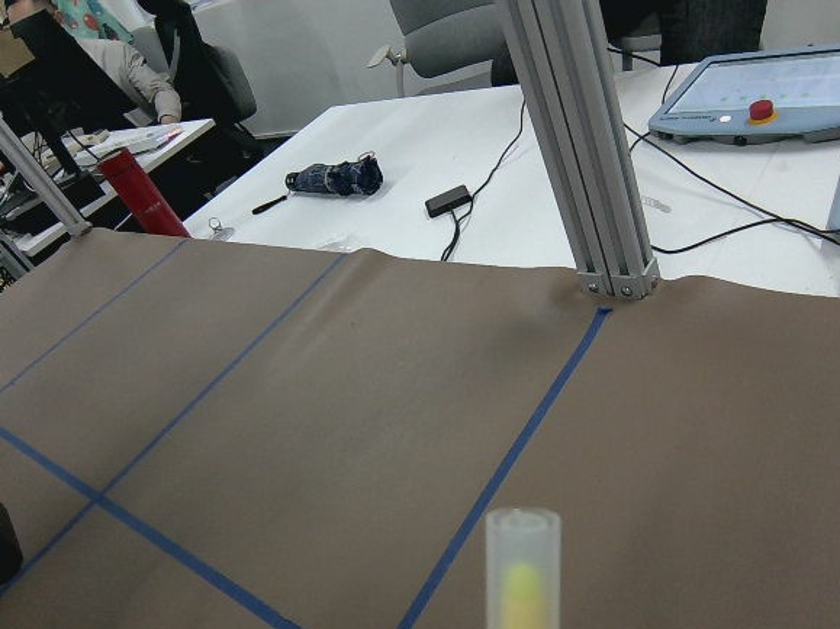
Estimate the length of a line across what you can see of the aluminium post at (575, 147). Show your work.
Actual size ≈ 6.6 cm
Endpoints: (541, 157), (624, 134)
Size in the image = √((624 − 541)² + (157 − 134)²) = 86 px
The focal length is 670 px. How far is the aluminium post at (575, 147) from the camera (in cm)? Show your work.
Distance = focal length × actual size ÷ size in the image = 670 × 6.6 ÷ 86 = 51.4 cm
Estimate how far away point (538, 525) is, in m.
0.135
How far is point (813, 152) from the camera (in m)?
0.841
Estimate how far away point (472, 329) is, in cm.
65.1
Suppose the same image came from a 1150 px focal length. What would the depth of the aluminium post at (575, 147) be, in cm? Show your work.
Distance = focal length × actual size ÷ size in the image = 1150 × 6.6 ÷ 86 = 88.3 cm
